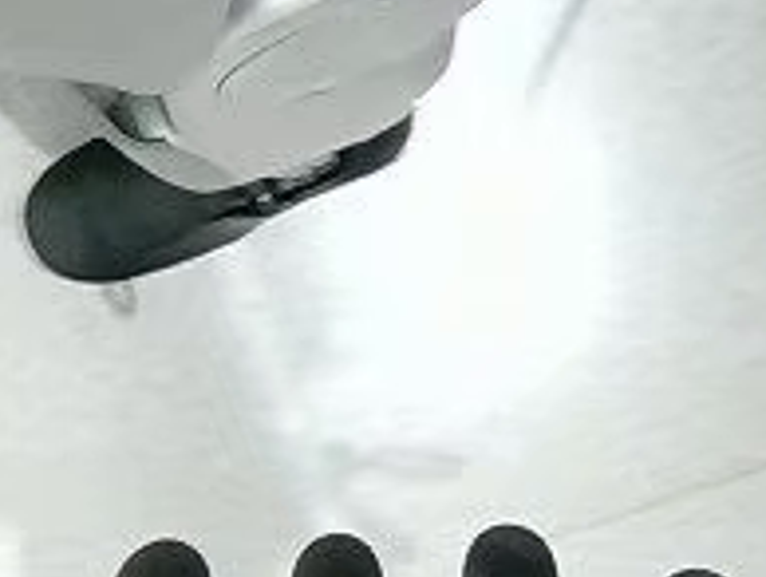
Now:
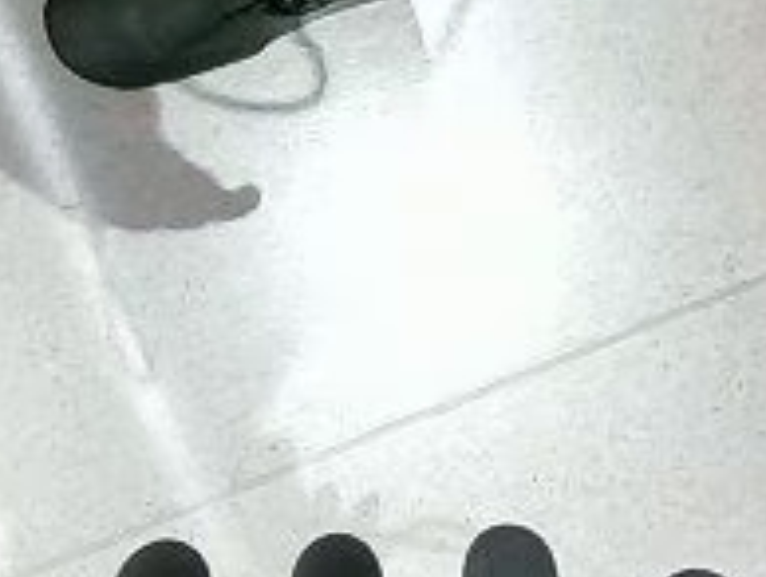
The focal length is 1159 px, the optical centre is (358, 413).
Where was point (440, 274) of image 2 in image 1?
[618, 390]
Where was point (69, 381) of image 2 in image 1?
[243, 482]
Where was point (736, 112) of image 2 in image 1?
out of view
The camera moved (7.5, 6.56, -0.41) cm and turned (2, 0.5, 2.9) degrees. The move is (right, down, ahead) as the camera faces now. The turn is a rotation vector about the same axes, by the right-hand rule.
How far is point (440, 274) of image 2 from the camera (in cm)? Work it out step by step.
In image 1: (618, 390)
Lens distortion: small
Corrected for the turn = (618, 390) rotated by (-2, -0.5, -2.9) degrees = (607, 418)
Parallax in x = 607 - 440 = 167 px
Pixels from centre = 607 - 358 = 249 px
Depth = (focal length × move right - pixels from centre × move ahead) / parallax = (1159 × 7.5 - 249 × (-0.41)) / 167 = (8692.5 - (-102.09)) / 167 = 8794.59 / 167 = 52.7 cm
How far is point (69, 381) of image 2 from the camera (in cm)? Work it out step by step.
In image 1: (243, 482)
Lens distortion: small
Corrected for the turn = (243, 482) rotated by (-2, -0.5, -2.9) degrees = (237, 529)
Parallax in x = 237 - 69 = 168 px
Pixels from centre = 237 - 358 = -121 px
Depth = (focal length × move right - pixels from centre × move ahead) / parallax = (1159 × 7.5 - (-121) × (-0.41)) / 168 = (8692.5 - 49.61) / 168 = 8642.89 / 168 = 51.4 cm
